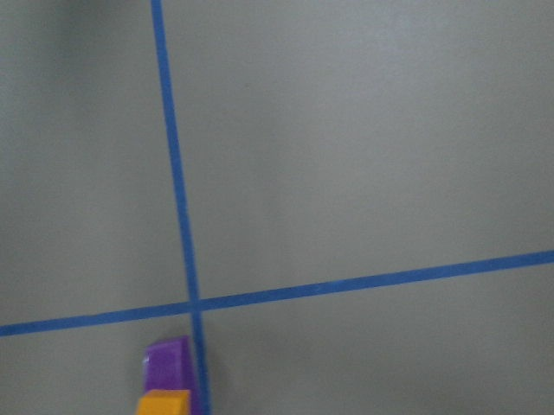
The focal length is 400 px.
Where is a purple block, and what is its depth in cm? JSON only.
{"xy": [168, 362], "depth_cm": 32.1}
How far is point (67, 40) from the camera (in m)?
0.381
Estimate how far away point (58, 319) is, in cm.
36.3
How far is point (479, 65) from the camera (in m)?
0.333
